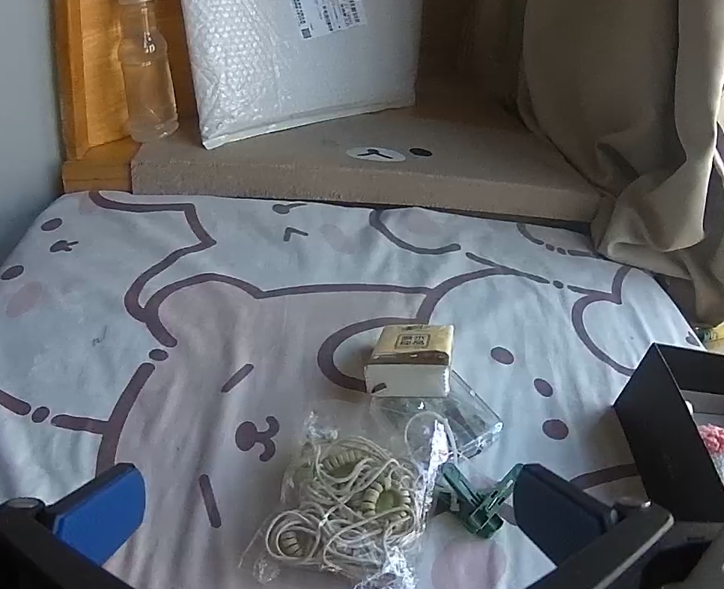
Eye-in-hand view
Question: Depth reading at the point at (388, 162)? Answer in inches.
Answer: 24.6 inches.

Question: Hey, which is nearer the camera, the point at (648, 453) or the point at (624, 213)?
Answer: The point at (648, 453).

Question: Estimate depth: the point at (561, 97). Answer in inches.
Answer: 29.9 inches.

Question: How long would a straight line from the point at (451, 526) to the point at (624, 213) be? Answer in inches.
Answer: 18.8 inches.

Question: Estimate the distance between the camera and the point at (591, 101). Answer in inches.
Answer: 28.5 inches.

Question: I'd like the distance from the camera to the point at (2, 82). Answer in inches.
Answer: 19.5 inches.

